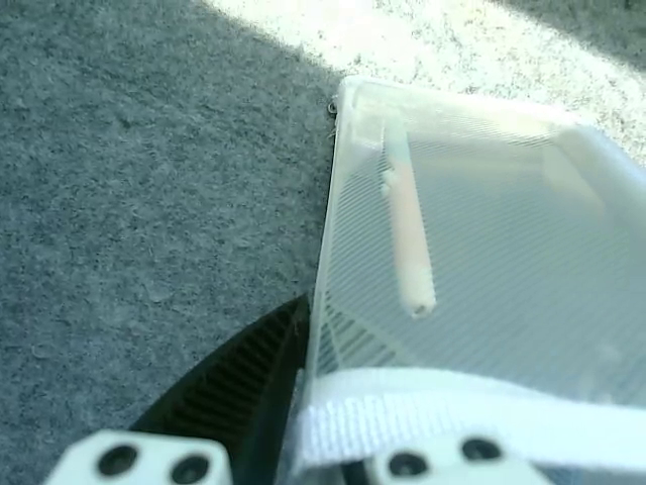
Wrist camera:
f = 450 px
The range from the camera to the spot at (185, 30) is 24.1 cm.
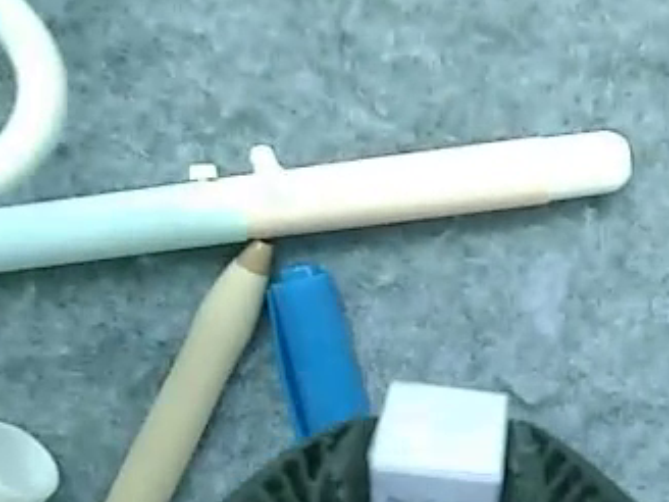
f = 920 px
The range from the camera to the spot at (663, 178) is 16.6 cm.
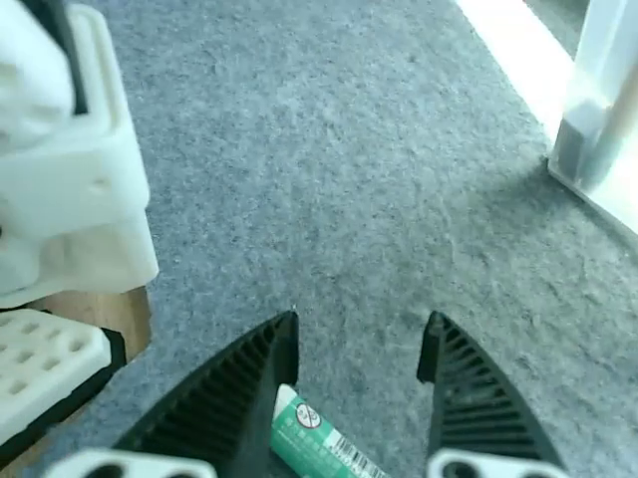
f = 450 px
The range from the camera to the spot at (219, 54) is 27.4 cm.
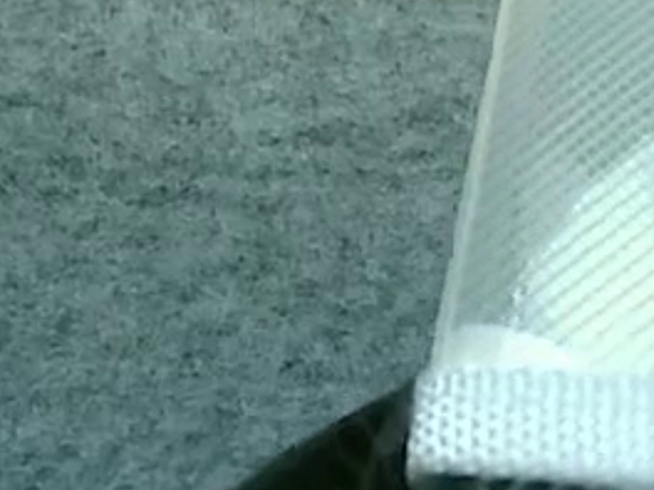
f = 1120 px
The range from the camera to the spot at (132, 377) is 19.5 cm.
